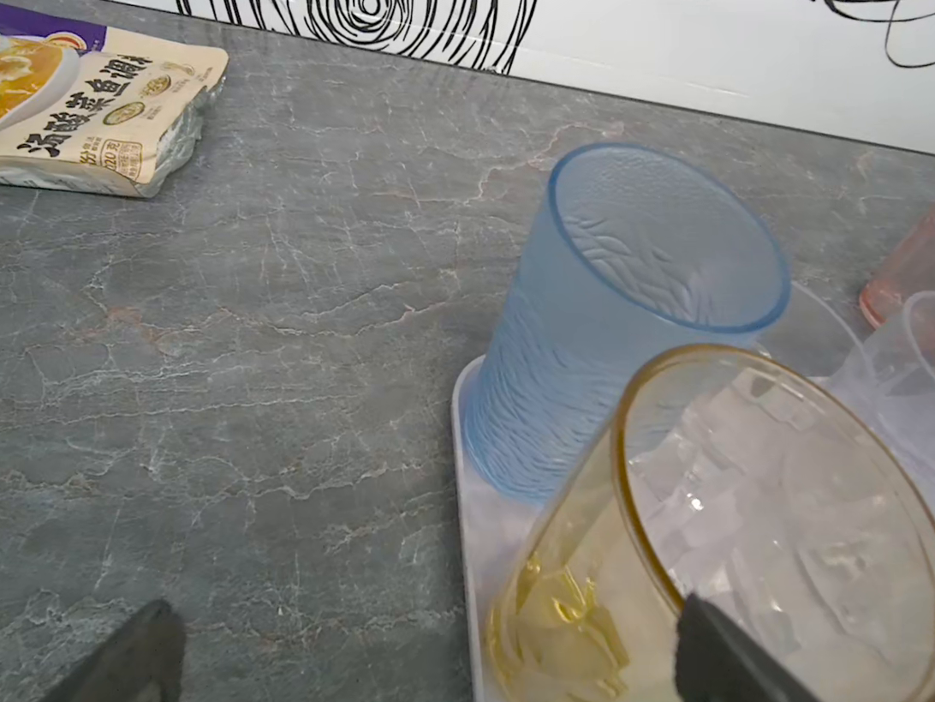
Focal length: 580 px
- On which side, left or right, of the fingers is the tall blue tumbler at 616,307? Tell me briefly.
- Should be right.
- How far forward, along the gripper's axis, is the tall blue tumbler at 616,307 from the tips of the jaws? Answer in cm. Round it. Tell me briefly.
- Looks like 8 cm.
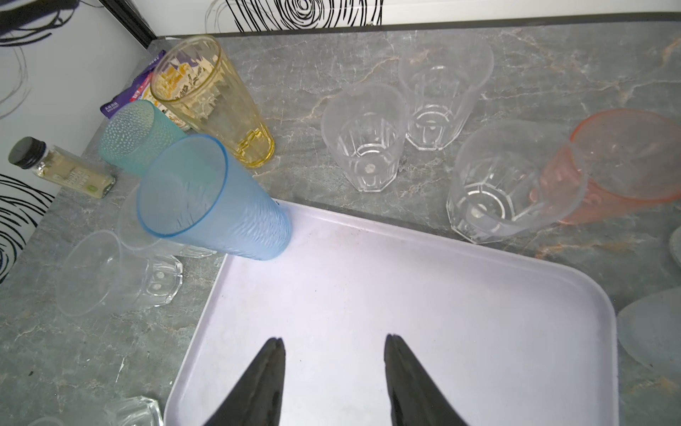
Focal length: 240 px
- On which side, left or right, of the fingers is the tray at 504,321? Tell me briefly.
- Should be right.
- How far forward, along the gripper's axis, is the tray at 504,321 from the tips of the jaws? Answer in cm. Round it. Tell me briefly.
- Looks like 9 cm.
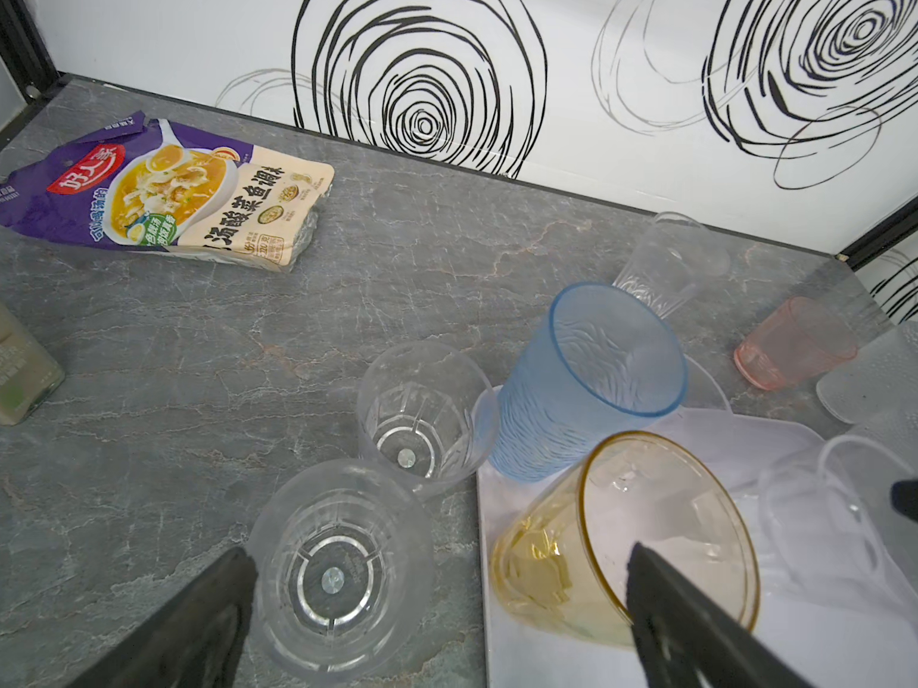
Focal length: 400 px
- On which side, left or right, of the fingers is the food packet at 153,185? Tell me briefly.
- Should be left.
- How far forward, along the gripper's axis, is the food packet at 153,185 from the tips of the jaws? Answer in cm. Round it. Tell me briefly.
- Looks like 31 cm.
